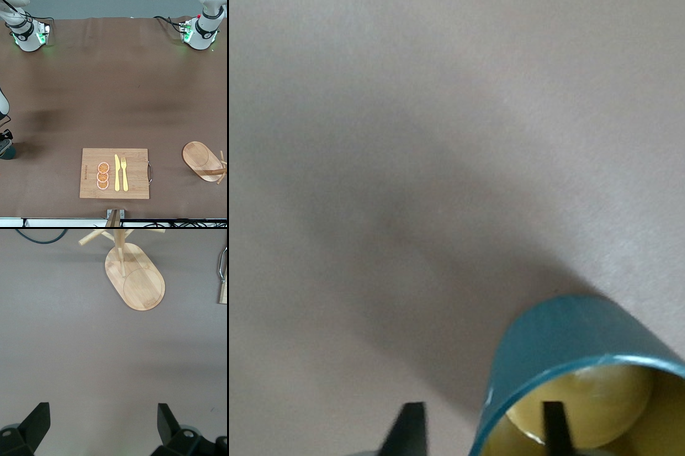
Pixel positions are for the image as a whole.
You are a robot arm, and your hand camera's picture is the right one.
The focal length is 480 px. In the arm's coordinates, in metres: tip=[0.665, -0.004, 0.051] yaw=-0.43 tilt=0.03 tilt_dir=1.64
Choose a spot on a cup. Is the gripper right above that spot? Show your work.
Cup: pixel (591, 332)
Going straight down, the gripper lands at: (482, 427)
Gap right in the image ≈ 0.035 m
Gap up in the image ≈ 0.037 m
Image right, in the arm's axes = (cos(yaw), sin(yaw)) = (cos(-0.43), sin(-0.43)) = (0.909, -0.417)
Image up, in the arm's axes = (-sin(yaw), cos(yaw)) = (0.417, 0.909)
Move = gap right × image right + gap up × image up = 0.035 × (0.909, -0.417) + 0.037 × (0.417, 0.909) = (0.047, 0.019) m
New position = tip + move = (0.665, -0.004) + (0.047, 0.019) = (0.712, 0.015) m
Distance to move = √(0.047² + 0.019²) = 0.051 m
Lined up (within 0.02 m)? 0.051 ≥ 0.02, so no
